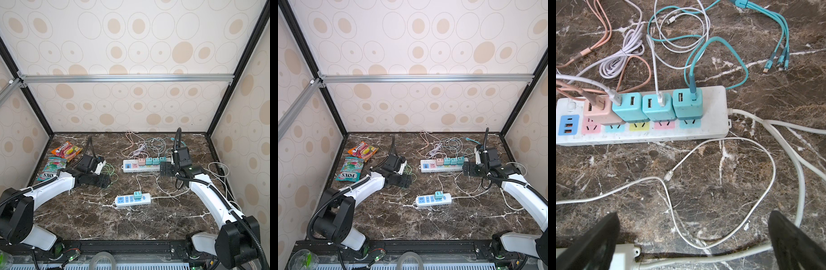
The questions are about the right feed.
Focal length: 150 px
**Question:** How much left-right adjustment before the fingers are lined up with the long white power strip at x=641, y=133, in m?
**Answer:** Approximately 0.081 m left.

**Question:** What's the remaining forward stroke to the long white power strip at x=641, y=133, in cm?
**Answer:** The long white power strip at x=641, y=133 is 15.7 cm ahead.

